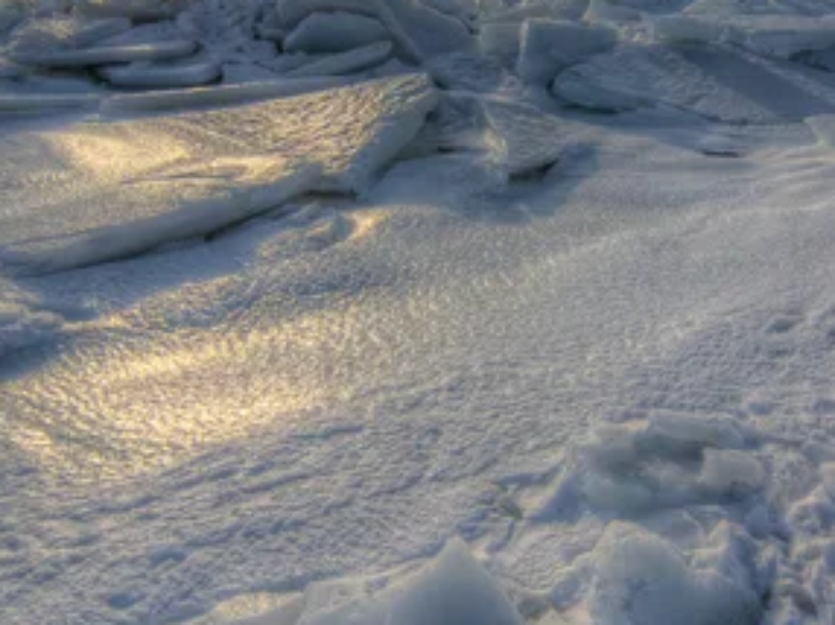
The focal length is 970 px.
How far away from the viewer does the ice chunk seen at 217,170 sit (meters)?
4.20 m
